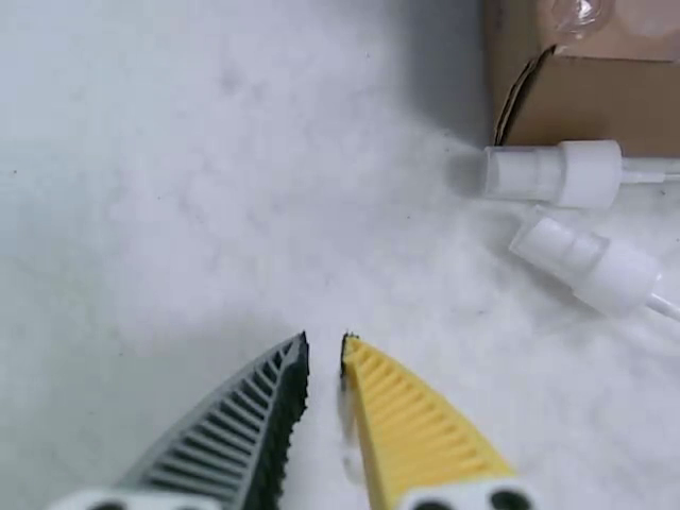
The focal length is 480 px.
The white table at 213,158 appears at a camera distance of 190 millimeters.
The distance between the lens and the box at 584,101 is 150 millimeters.
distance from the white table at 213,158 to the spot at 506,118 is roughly 110 millimeters
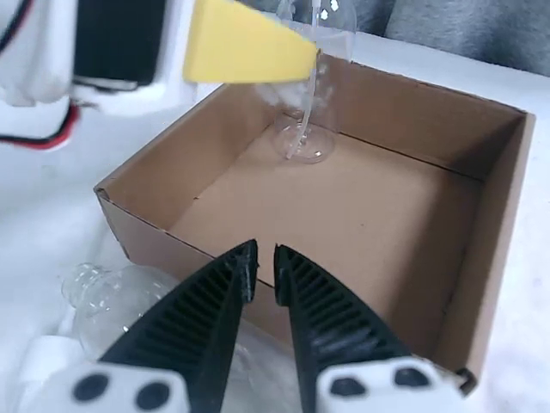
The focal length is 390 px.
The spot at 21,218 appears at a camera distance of 220 millimeters.
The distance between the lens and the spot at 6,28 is 85 millimeters.
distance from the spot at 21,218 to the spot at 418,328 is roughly 224 millimeters
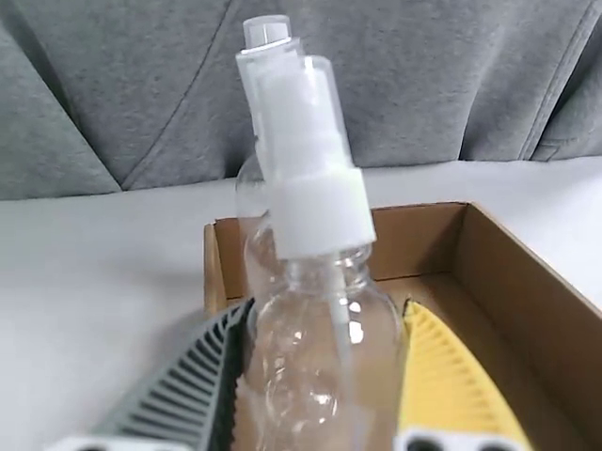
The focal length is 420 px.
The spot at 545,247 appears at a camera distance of 326 millimeters.
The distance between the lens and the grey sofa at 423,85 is 381 millimeters.
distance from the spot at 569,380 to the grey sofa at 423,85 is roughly 271 millimeters
